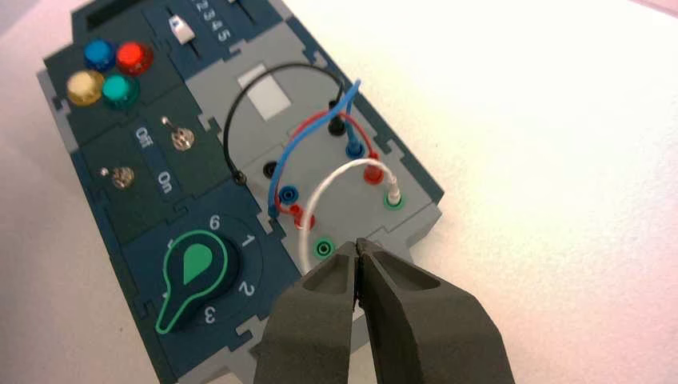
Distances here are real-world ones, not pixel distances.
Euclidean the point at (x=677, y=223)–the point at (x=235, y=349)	345 mm.
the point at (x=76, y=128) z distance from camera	285 mm.
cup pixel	Not found.
